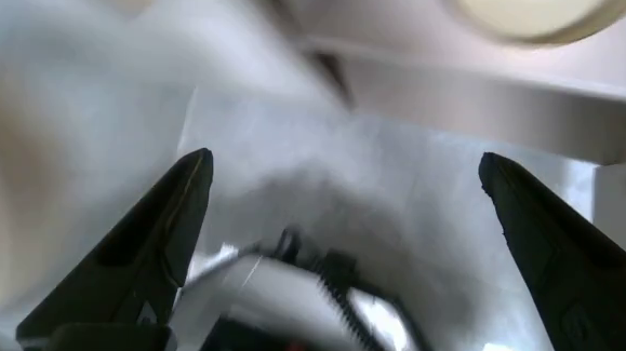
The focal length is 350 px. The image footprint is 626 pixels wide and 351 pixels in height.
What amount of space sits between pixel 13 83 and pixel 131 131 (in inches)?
9.66

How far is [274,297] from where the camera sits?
73.2cm

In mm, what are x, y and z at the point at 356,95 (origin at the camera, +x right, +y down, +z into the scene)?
(69, -129, 562)

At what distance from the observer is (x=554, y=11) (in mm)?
261

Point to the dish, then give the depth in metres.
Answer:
[541, 2], 0.264 metres

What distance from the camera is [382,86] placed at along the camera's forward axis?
0.550 meters

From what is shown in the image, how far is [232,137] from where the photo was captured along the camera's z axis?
2.592 feet

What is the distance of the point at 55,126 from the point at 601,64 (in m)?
0.697

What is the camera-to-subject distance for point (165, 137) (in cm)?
81.5

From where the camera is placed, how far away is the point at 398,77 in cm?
54.2

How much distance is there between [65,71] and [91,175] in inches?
7.65

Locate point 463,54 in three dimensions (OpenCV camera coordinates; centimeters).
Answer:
(12.2, -9.8, 27.9)

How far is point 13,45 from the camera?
47.4 centimetres

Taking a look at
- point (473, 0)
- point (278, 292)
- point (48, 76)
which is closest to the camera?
point (473, 0)

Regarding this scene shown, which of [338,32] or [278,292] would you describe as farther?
[278,292]

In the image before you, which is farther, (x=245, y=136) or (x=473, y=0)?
(x=245, y=136)

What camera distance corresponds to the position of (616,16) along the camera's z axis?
24.6 centimetres

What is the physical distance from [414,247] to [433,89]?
310 millimetres
